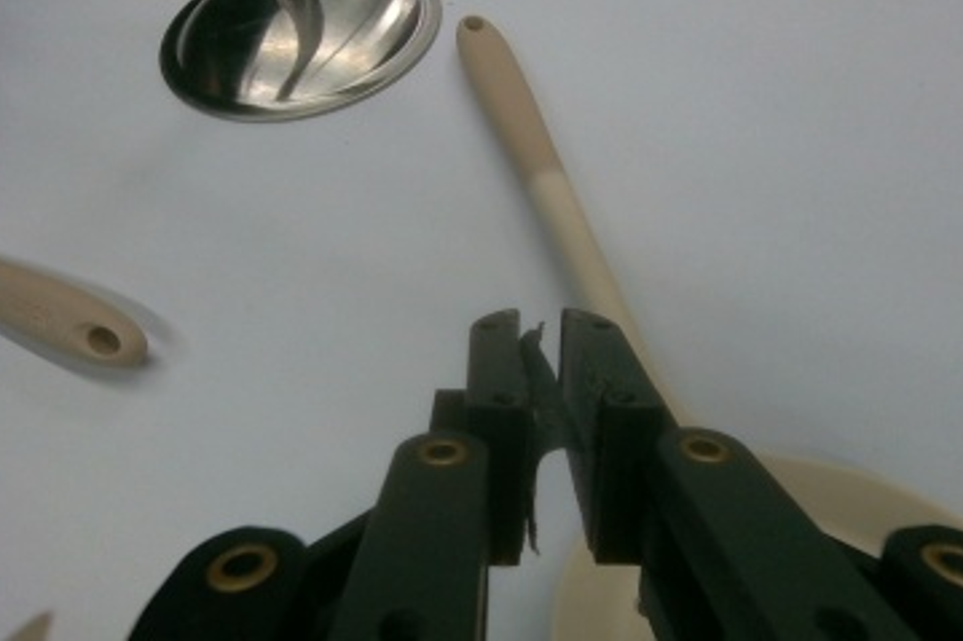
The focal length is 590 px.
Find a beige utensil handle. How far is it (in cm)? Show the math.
Pixel: (20, 299)
Endpoints: (18, 329), (42, 275)
Span in pixels = sqrt((42 - 18)^2 + (329 - 275)^2) = 59 px
Real span: about 2.2 cm
Distance = focal length * real span / span in pixels = 590 * 2.2 / 59 = 22.0 cm
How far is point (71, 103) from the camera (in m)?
0.29
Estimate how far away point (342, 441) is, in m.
0.19
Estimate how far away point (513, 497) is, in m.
0.08
